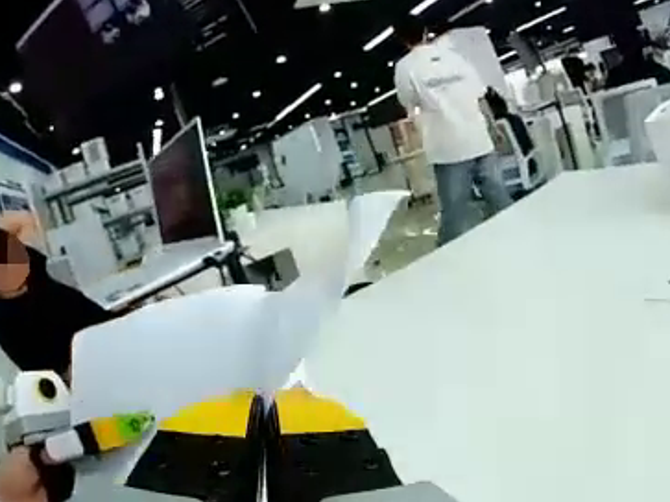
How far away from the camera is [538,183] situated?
2832 mm

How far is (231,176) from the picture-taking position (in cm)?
459.9

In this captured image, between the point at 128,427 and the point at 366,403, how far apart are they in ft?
0.708

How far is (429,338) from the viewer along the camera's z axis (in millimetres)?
441

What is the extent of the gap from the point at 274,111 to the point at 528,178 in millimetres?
3301

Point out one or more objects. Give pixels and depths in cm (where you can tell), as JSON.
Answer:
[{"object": "table", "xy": [556, 358], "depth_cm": 30.9}, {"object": "papers", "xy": [203, 347]}]

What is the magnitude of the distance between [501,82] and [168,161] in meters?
6.202

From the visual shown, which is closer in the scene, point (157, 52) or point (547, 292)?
point (547, 292)

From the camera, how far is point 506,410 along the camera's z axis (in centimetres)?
27.6

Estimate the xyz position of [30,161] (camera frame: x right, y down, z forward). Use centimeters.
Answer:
(-364.7, -103.8, 355.5)

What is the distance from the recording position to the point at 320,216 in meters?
2.114

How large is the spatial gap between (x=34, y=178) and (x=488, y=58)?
680.7 cm

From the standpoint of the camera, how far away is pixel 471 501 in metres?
0.204

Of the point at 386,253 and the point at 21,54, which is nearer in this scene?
the point at 21,54

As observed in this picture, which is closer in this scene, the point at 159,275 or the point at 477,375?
the point at 477,375

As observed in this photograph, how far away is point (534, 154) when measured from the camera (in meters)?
2.837

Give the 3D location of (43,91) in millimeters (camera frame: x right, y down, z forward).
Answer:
(-712, -393, 704)

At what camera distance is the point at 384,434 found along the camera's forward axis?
305mm
